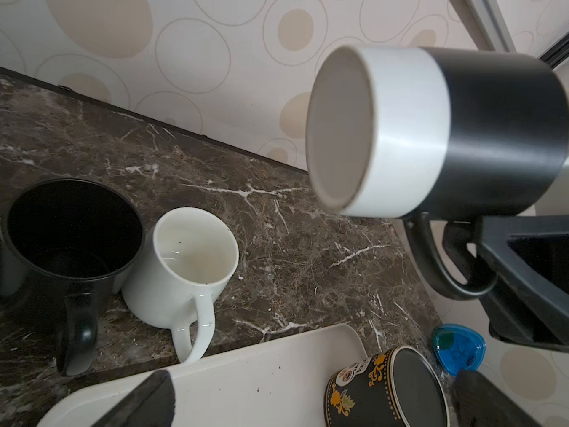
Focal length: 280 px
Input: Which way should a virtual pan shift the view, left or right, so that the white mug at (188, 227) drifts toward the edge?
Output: Right.
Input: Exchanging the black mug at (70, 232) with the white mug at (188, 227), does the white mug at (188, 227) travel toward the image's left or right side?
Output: Left.
